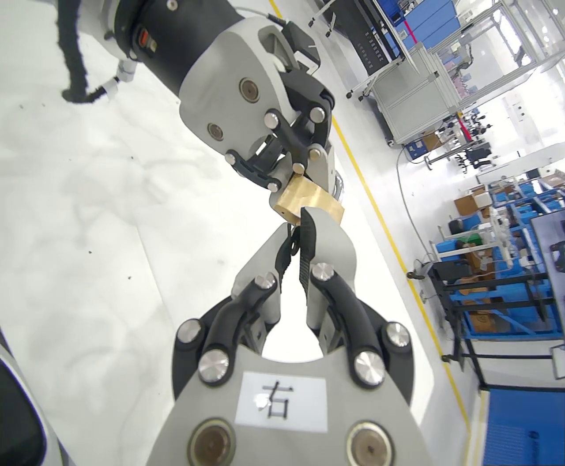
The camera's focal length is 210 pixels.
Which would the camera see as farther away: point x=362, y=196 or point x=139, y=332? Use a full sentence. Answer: Between point x=139, y=332 and point x=362, y=196, the one that lies farther from the camera is point x=362, y=196.
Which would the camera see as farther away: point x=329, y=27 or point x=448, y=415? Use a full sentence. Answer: Between point x=448, y=415 and point x=329, y=27, the one that lies farther from the camera is point x=329, y=27.
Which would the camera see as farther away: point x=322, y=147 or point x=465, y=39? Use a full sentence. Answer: Between point x=465, y=39 and point x=322, y=147, the one that lies farther from the camera is point x=465, y=39.
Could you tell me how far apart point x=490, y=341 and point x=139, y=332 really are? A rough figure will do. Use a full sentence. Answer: Taking depth into account, point x=490, y=341 and point x=139, y=332 are 3.7 metres apart.
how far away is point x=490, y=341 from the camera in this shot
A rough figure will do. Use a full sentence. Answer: Measured from the camera, point x=490, y=341 is 2.4 metres away.
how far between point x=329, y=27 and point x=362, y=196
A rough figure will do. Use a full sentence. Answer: The vector from point x=329, y=27 to point x=362, y=196 has a length of 2.5 metres.
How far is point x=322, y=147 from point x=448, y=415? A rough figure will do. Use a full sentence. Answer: Point x=448, y=415 lies at a distance from point x=322, y=147 of about 3.1 metres.
